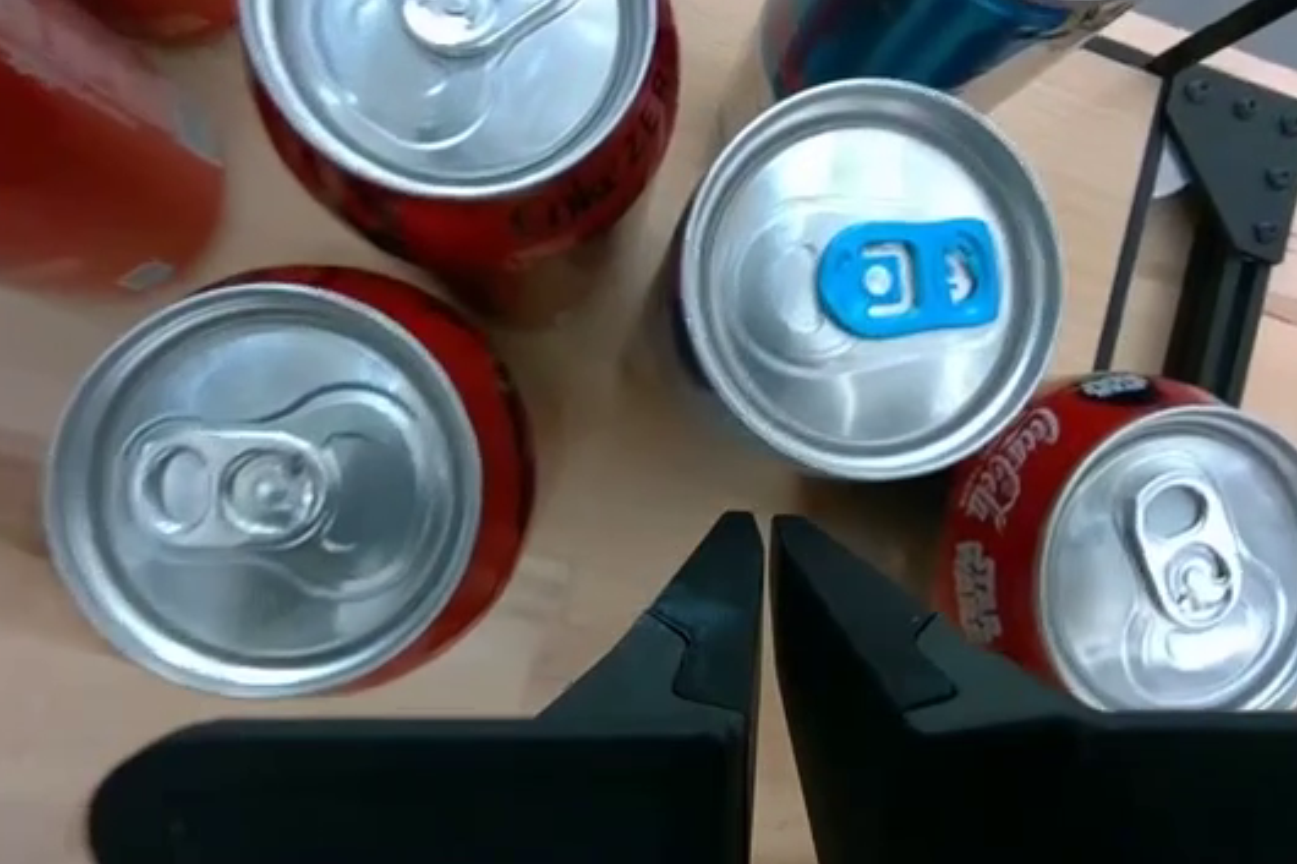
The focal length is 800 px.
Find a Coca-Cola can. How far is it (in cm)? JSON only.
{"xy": [1141, 571], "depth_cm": 12.2}
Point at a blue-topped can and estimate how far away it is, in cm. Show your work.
Position in the image: (860, 294)
Edges: (766, 444), (977, 114)
Apparent size = √((977 − 766)² + (444 − 114)²) = 392 px
Actual size ≈ 5.3 cm
Distance from the camera = focal length × actual size ÷ apparent size = 800 × 5.3 ÷ 392 = 10.8 cm
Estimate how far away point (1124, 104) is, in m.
0.255
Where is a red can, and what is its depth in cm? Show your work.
Position in the image: (473, 116)
Edges: (280, 154), (664, 154)
Apparent size = 664 − 280 = 384 px
Actual size ≈ 5.5 cm
Distance from the camera = focal length × actual size ÷ apparent size = 800 × 5.5 ÷ 384 = 11.5 cm
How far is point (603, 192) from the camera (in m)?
0.119
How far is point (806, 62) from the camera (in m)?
0.150
